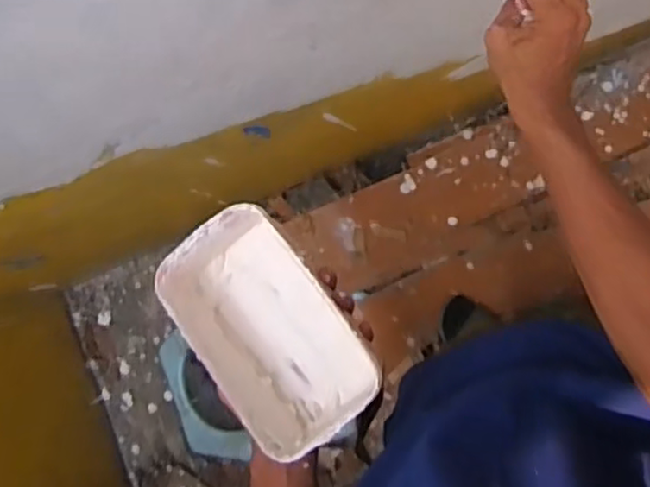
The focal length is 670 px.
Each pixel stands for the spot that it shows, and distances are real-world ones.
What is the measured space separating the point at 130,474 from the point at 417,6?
1.251m

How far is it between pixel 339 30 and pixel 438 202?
789 millimetres

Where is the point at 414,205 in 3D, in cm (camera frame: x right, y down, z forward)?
(19.4, -8.3, 144.0)

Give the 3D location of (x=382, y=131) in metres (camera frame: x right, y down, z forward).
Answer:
(0.127, -0.246, 1.448)

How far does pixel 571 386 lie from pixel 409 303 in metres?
0.917

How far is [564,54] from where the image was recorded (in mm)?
486

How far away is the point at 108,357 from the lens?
5.201 ft

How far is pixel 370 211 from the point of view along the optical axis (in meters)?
1.429

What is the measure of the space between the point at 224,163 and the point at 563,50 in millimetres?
894

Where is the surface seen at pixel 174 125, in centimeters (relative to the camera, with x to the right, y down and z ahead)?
(-17.3, -13.8, 77.6)

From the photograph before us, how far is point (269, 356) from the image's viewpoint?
60.2cm

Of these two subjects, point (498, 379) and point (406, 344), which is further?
point (406, 344)

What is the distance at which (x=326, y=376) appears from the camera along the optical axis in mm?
592

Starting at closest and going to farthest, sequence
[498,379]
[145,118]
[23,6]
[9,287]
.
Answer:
1. [23,6]
2. [498,379]
3. [145,118]
4. [9,287]

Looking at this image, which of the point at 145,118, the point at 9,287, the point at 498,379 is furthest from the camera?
the point at 9,287

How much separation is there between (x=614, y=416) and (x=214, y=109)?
1.730ft

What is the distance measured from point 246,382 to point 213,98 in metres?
0.334

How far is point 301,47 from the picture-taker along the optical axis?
69.8 cm

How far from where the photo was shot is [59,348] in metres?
1.494

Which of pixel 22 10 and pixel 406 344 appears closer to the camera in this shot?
pixel 22 10

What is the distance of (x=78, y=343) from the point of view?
1.572m

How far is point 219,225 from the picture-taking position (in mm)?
557

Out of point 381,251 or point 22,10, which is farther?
point 381,251
